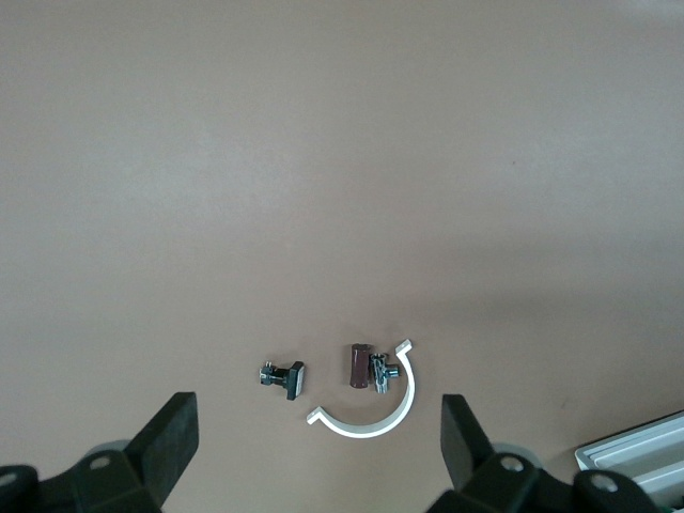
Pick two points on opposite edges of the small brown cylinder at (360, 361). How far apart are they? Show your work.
Actual span ≈ 6.6 cm
Opposite edges: (359, 388), (361, 344)
Span in pixels = √((361 - 359)² + (388 - 344)²) = 44 px
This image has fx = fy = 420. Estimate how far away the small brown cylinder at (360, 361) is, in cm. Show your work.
Distance = focal length · actual span / span in pixels = 420 · 6.6 / 44 = 63.0 cm
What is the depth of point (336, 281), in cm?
62.5
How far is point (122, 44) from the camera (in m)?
0.58
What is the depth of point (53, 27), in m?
0.58
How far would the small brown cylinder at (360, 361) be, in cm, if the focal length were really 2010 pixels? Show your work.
Distance = focal length · actual span / span in pixels = 2010 · 6.6 / 44 = 301.5 cm
